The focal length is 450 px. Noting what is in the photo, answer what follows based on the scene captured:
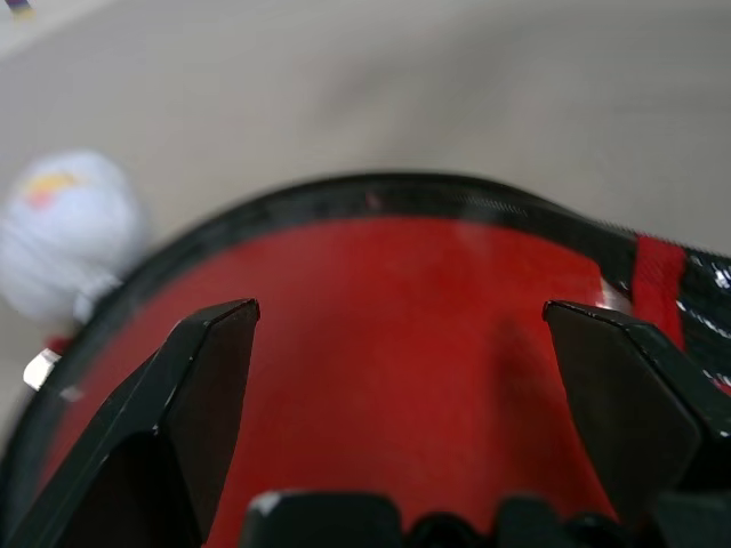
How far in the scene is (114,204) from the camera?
18.1 centimetres

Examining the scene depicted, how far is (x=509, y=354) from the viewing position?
0.354 feet

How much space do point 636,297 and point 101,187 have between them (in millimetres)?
194

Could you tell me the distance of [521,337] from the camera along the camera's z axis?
11.2 centimetres

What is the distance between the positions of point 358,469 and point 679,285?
0.094 meters

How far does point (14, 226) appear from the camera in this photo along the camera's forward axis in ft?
0.557

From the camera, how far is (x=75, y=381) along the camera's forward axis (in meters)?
0.136

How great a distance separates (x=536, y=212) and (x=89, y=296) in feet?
0.522

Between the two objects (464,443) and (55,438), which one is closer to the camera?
(464,443)

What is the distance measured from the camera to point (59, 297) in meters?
0.163

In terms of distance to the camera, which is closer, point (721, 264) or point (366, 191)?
point (721, 264)

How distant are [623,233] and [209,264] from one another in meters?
0.132

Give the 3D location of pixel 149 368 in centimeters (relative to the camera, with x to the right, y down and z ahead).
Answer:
(-3.2, 1.4, 6.6)

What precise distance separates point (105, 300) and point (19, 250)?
0.047 meters

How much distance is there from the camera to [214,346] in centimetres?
7.4

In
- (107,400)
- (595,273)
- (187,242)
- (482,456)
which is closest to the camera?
(107,400)

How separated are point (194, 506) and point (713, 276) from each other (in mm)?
126

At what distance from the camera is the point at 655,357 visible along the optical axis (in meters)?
0.068

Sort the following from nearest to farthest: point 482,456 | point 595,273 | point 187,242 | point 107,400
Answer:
point 107,400, point 482,456, point 595,273, point 187,242

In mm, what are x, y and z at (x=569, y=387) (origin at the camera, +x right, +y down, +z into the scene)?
(42, 23, 91)

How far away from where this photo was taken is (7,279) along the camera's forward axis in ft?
0.548

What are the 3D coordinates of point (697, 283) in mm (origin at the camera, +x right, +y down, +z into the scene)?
(84, 2, 112)

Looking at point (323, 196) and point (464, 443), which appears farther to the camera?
point (323, 196)
